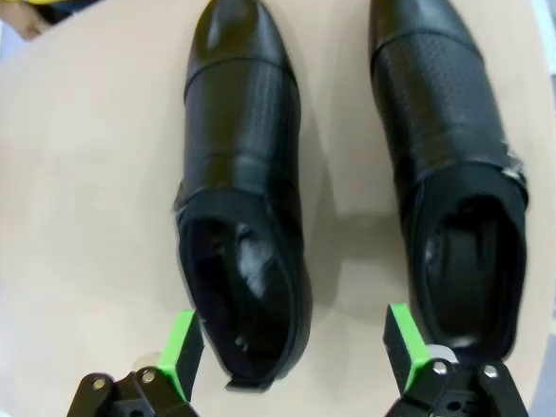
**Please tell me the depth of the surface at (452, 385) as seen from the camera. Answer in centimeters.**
about 8.5 centimeters

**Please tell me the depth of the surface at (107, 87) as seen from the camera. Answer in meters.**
about 0.283 meters

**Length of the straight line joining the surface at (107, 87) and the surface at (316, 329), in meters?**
about 0.285 meters

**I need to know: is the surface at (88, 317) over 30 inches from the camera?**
no

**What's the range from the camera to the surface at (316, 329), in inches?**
about 10.7 inches

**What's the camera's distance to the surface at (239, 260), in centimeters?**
about 19.6 centimeters

